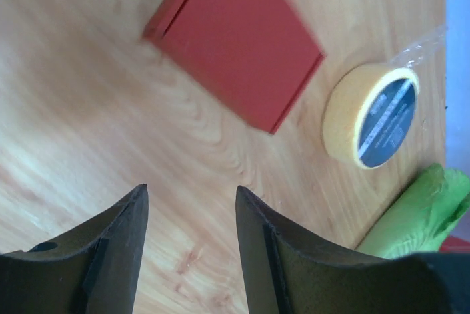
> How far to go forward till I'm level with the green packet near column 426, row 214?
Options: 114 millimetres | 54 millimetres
114 millimetres
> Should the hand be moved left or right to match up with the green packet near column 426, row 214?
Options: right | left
right
